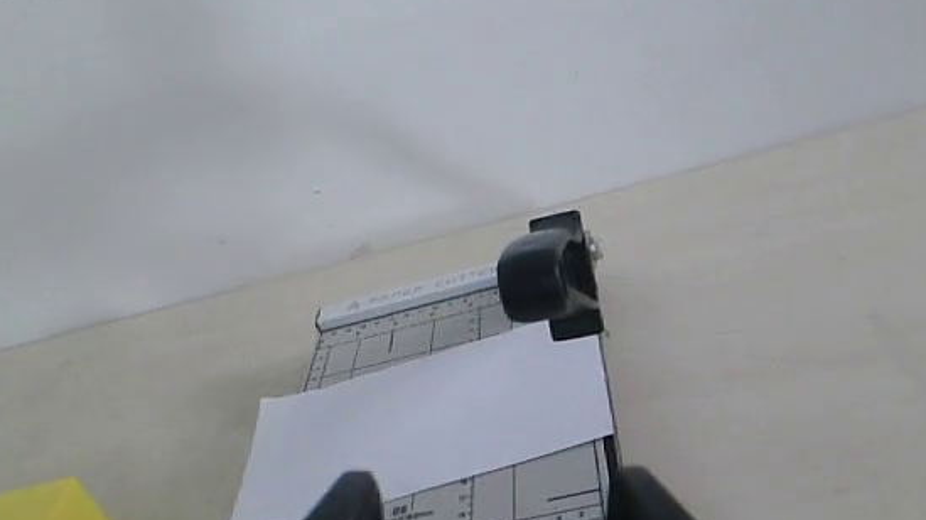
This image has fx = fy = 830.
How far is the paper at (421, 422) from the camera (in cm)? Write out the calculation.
Actual size ≈ 20.6 cm
Opposite edges: (244, 473), (603, 371)
Size in the image = √((603 − 244)² + (473 − 371)²) = 373 px
Depth = focal length × actual size ÷ size in the image = 830 × 20.6 ÷ 373 = 45.8 cm
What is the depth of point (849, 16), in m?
0.589
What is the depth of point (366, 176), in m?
0.669
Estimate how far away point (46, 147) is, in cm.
65.8
